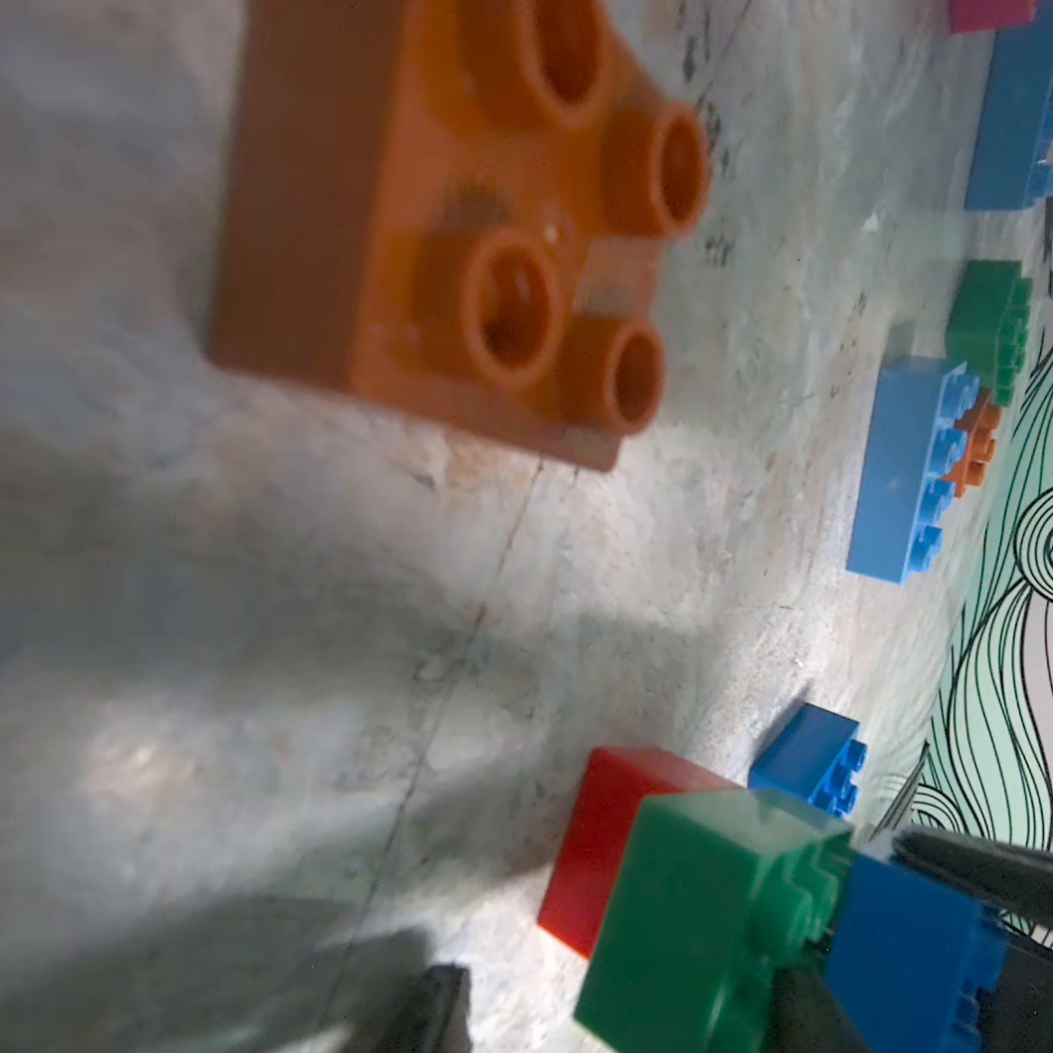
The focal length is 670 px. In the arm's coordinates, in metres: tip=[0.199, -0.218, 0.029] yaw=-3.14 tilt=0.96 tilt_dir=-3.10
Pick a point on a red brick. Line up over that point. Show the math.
Red brick: at (604, 836)
Spot straight below the gripper: (615, 987)
Gap right in the image: about 0.019 m
Gap up in the image: about 0.002 m
Image right, in the arm's axes = (cos(yaw), sin(yaw)) = (cos(-3.14), sin(-3.14)) = (-1.000, -0.002)
Image up, in the arm's axes = (-sin(yaw), cos(yaw)) = (0.002, -1.000)
Move = gap right * image right + gap up * image up = 0.019 * (-1.000, -0.002) + 0.002 * (0.002, -1.000) = (-0.019, -0.002) m
Target = tip + move = (0.199, -0.218) + (-0.019, -0.002) = (0.180, -0.220) m
Length of the move = sqrt((-0.019)^2 + (-0.002)^2) = 0.019 m
Lined up already (within 0.02 m)? 0.019 < 0.02, so yes
